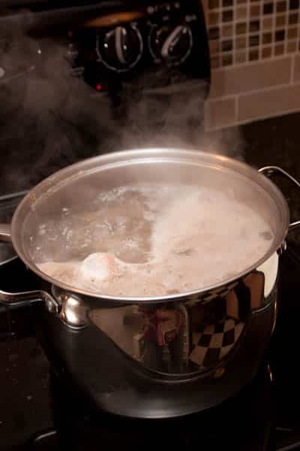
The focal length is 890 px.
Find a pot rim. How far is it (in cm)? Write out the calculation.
Location: (157, 156)
Edges: (13, 219), (286, 204)
Apparent size = √((286 − 13)² + (219 − 204)²) = 273 px
Actual size ≈ 25.1 cm
Distance = focal length × actual size ÷ apparent size = 890 × 25.1 ÷ 273 = 81.8 cm
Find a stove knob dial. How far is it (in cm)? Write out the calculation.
Location: (120, 48)
Edges: (103, 62), (139, 32)
Apparent size = √((139 − 103)² + (62 − 32)²) = 47 px
Actual size ≈ 5.4 cm
Distance = focal length × actual size ÷ apparent size = 890 × 5.4 ÷ 47 = 102.3 cm
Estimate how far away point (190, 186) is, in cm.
87.0
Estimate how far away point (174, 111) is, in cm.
109.5
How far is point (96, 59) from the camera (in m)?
1.01
